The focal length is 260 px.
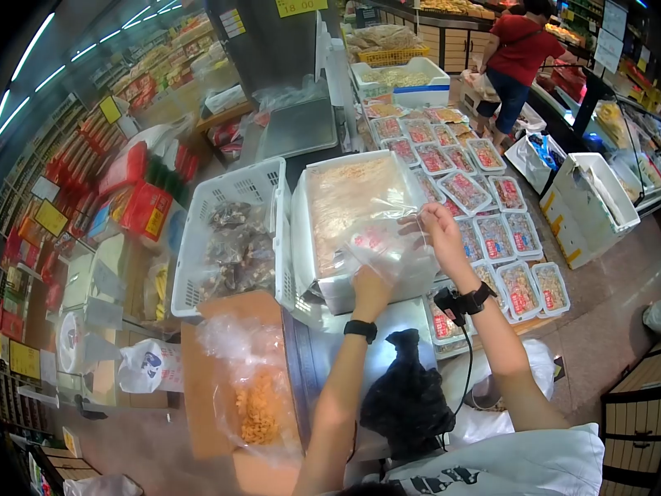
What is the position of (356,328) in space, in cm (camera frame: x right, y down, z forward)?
(4.3, 13.4, 41.0)

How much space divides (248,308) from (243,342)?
0.244 ft

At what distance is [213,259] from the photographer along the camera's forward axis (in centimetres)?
70.3

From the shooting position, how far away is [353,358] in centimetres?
37.5

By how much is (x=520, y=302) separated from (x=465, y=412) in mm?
352

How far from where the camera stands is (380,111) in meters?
1.035

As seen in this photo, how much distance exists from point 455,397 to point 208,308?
0.661 metres

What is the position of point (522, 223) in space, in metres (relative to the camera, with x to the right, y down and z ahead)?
(0.645, -0.088, 0.680)

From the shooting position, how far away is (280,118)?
2.835ft

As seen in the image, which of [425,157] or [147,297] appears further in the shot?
[147,297]

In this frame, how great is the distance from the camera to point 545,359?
50.4 centimetres

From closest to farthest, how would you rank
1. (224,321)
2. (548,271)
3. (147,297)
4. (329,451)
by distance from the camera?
(329,451) < (224,321) < (548,271) < (147,297)

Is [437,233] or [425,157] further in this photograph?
[425,157]

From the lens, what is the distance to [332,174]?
757 mm

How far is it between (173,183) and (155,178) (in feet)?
0.668

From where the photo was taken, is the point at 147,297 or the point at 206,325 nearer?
the point at 206,325

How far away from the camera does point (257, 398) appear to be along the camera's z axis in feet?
1.896

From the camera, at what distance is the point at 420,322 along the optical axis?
61.8 centimetres

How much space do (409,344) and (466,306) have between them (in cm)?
24.5

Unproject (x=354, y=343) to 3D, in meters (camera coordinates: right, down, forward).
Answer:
(0.039, 0.155, 0.392)

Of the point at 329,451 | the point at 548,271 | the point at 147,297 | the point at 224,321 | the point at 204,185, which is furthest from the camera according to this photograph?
the point at 147,297

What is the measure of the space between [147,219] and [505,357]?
5.826ft

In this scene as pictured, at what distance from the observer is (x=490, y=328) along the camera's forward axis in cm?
31.7
